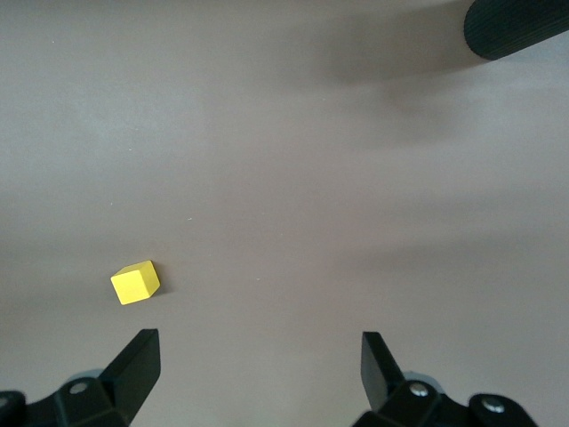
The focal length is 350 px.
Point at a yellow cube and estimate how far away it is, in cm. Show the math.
Location: (135, 282)
Endpoints: (115, 290), (156, 275)
Apparent size = √((156 − 115)² + (290 − 275)²) = 44 px
True size ≈ 6.6 cm
Distance from the camera = focal length × true size / apparent size = 350 × 6.6 / 44 = 52.5 cm
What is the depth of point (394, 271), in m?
0.583
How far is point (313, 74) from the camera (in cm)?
52.2
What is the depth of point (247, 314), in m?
0.600
